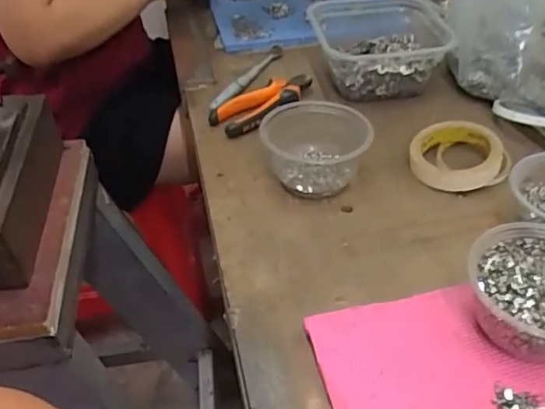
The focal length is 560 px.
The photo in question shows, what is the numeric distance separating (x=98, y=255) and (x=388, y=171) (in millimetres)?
478

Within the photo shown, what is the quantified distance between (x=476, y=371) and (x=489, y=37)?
50.8 cm

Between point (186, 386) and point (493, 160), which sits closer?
point (493, 160)

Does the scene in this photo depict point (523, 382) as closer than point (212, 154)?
Yes

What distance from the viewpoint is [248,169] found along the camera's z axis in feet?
2.053

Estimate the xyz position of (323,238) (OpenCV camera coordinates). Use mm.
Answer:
(51, 34, 553)

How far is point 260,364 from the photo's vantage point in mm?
453

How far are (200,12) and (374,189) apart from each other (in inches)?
19.46

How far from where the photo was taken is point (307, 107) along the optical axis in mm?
614

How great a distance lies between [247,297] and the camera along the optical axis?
50.4 centimetres

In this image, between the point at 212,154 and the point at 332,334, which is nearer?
the point at 332,334

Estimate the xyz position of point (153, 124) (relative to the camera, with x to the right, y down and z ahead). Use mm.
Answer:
(-233, -158, 1153)

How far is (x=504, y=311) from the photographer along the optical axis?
40.4cm

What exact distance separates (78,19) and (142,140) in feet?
1.196

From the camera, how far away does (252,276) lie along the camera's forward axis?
20.46 inches

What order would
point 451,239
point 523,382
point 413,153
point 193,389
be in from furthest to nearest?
point 193,389 > point 413,153 > point 451,239 > point 523,382

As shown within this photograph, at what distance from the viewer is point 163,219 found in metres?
1.255

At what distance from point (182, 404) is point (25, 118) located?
2.463ft

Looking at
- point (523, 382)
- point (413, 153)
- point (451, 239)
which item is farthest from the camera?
point (413, 153)

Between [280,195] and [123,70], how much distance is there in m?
0.620

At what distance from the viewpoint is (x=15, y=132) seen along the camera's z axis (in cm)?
62.1

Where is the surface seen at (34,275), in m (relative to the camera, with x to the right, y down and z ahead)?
(-0.236, 0.072, 0.587)

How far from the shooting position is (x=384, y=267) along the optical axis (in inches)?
20.46
